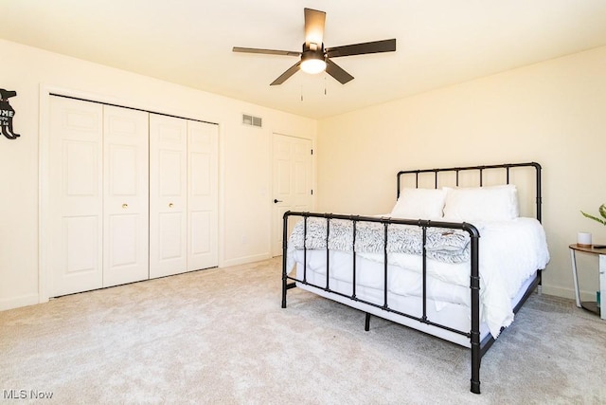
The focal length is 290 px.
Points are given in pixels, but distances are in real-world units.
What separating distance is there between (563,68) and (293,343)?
11.9ft

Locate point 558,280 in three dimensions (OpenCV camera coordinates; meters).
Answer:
(2.61, 0.79, 2.95)

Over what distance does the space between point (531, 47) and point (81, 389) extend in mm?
4258

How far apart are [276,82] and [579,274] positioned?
348cm

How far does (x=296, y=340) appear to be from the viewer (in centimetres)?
202

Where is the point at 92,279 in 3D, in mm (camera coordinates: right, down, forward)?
(-2264, 824, 3100)

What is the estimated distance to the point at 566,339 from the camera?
6.68 ft

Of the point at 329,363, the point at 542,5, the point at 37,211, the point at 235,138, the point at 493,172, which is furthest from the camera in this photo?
the point at 235,138

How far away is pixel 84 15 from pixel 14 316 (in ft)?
8.30

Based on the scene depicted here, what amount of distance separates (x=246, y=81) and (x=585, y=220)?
12.7 feet

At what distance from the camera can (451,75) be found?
3309mm

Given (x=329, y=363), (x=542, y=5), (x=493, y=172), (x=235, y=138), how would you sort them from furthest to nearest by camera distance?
1. (x=235, y=138)
2. (x=493, y=172)
3. (x=542, y=5)
4. (x=329, y=363)

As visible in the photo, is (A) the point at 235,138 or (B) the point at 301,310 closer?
(B) the point at 301,310

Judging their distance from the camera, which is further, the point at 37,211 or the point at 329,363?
the point at 37,211

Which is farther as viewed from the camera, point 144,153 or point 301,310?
point 144,153

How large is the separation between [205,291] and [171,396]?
5.41ft

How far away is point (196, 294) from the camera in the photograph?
297cm

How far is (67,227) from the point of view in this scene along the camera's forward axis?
2.95 metres

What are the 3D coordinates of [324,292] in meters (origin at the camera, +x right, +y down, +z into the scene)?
(0.17, 0.74, 2.36)

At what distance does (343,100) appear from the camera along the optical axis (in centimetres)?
419

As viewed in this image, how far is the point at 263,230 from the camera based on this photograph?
4570mm

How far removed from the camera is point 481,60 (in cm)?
294

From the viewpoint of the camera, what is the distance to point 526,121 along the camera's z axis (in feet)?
10.1
